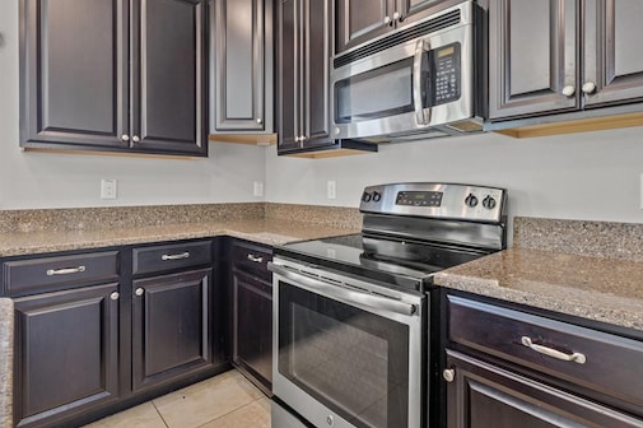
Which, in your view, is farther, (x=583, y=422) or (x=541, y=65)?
(x=541, y=65)

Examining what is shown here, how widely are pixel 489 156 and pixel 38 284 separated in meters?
2.09

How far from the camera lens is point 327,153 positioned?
7.59 ft

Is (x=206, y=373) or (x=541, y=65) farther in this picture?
(x=206, y=373)

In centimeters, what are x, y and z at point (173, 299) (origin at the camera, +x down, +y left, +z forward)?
(47, 80, 215)

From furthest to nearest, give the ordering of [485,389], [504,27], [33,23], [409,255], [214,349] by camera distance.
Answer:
[214,349] → [33,23] → [409,255] → [504,27] → [485,389]

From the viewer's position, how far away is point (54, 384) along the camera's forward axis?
184cm

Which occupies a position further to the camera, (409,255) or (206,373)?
(206,373)

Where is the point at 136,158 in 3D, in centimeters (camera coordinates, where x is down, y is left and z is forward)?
(-36, 118, 250)

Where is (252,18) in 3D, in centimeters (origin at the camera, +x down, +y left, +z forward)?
(-123, 43, 235)

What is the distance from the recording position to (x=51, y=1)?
6.28 feet

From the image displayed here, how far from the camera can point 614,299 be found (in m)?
0.84

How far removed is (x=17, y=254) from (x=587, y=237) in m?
2.31

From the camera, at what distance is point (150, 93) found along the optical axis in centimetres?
219

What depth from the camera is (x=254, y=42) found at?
2361mm

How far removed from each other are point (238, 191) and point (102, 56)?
1.22 m

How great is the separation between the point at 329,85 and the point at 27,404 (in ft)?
6.57

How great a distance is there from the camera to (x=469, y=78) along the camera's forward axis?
1.27 metres

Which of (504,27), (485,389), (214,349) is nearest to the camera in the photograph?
(485,389)

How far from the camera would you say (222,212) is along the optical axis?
2.85m

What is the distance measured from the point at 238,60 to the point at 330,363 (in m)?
1.88

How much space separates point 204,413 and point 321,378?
906 mm

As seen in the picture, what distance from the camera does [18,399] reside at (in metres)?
1.76
